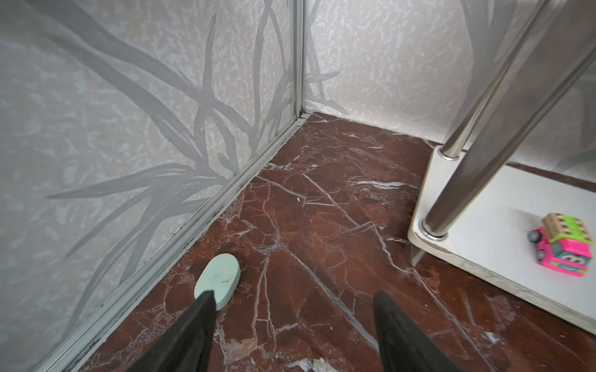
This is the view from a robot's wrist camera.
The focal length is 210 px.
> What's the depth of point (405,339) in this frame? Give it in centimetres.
7 cm from the camera.
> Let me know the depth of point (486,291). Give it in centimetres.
26 cm.
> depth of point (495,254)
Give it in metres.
Somewhere near 0.22 m.
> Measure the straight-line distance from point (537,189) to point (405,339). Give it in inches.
It's about 15 in.
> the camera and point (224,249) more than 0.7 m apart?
no
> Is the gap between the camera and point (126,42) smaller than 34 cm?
yes
